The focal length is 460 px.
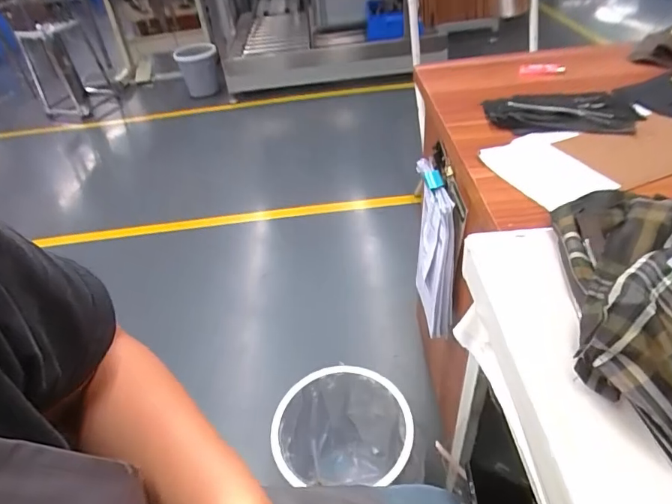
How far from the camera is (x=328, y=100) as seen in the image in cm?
261.4

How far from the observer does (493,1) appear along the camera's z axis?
1.43 meters

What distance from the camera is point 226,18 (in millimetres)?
2503

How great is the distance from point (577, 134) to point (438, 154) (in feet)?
0.78

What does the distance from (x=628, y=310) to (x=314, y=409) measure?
749mm

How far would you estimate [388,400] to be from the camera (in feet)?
3.03

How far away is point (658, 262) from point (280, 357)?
186.6 centimetres

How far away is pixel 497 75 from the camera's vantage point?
87.4cm

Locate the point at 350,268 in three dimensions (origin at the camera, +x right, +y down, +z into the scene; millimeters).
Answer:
(59, 65, 1860)

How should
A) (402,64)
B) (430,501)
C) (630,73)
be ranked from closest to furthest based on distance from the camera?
(430,501), (630,73), (402,64)

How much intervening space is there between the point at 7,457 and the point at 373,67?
278.9 cm

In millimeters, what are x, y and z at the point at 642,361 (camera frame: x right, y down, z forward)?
(224, 80, 336)

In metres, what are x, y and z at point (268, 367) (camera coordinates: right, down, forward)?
(-0.319, 0.545, 2.159)

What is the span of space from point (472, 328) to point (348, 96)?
219.6 centimetres

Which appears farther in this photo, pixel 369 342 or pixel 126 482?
pixel 369 342

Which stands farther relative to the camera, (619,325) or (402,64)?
(402,64)

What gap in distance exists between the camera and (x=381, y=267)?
1792 mm

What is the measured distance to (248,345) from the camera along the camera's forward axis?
217.4 centimetres

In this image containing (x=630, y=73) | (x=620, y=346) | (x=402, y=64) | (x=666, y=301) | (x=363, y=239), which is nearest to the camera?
(x=620, y=346)

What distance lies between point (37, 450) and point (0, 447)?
0.01 m

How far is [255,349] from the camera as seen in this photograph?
2.18 m

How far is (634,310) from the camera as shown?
1.098ft

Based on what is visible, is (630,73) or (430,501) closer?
(430,501)
